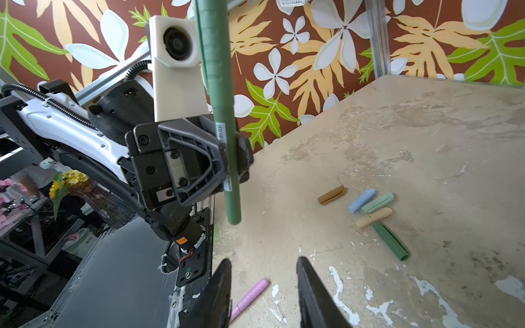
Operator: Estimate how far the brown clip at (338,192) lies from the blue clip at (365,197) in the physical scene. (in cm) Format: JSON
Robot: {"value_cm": 5.0}
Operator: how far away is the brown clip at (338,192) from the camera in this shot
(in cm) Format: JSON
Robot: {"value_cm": 37.1}
